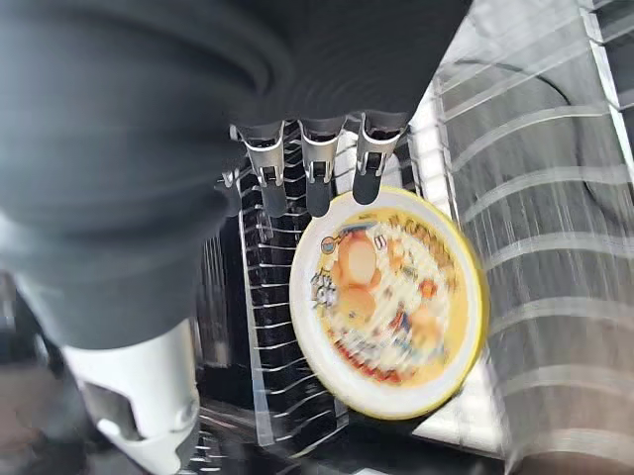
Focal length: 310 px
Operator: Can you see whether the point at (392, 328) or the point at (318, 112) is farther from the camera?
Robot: The point at (392, 328) sits farther back.
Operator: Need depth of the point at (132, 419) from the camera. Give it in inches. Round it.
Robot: Roughly 3 inches from the viewpoint.
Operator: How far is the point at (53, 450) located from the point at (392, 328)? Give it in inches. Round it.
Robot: I'd say 9 inches.
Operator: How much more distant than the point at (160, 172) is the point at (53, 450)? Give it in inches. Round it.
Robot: 4 inches farther.
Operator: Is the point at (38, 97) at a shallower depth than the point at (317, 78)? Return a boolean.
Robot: true
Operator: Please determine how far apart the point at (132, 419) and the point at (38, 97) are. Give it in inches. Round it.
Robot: My estimate is 3 inches.
